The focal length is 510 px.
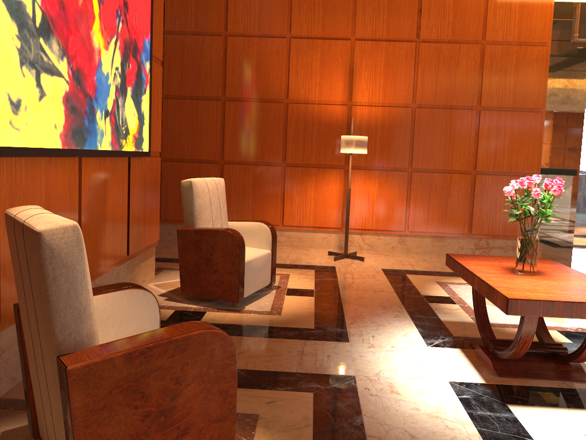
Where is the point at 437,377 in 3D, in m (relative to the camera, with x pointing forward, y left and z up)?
(2.79, -0.79, -0.98)

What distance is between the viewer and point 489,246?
6.50 metres

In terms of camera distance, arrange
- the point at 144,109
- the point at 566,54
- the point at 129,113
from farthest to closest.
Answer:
the point at 566,54, the point at 144,109, the point at 129,113

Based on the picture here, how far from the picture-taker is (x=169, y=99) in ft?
21.2

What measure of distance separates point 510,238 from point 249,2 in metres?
4.43

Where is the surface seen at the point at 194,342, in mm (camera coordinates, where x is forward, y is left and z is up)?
(1646, 321, -463)

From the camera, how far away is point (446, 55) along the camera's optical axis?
6.28 m

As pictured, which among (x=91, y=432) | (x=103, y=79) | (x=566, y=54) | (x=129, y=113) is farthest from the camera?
(x=566, y=54)

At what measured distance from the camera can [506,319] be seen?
388 centimetres

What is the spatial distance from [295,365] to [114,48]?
227 centimetres

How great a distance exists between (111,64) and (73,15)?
543 mm

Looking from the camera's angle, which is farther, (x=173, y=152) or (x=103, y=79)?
(x=173, y=152)

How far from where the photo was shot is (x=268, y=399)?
2.46 meters

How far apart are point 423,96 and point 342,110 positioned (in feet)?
3.34

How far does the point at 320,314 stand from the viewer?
3.82 metres

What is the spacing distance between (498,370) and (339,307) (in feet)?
4.57

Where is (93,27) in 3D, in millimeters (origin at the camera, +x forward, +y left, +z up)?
(2959, 1164, 1002)

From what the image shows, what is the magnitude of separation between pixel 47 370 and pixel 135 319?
0.55 m

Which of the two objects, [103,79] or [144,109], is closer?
[103,79]

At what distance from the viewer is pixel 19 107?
2256 millimetres

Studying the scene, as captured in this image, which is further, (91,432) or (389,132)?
(389,132)

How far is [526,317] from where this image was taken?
8.57ft

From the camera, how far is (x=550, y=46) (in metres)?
6.25
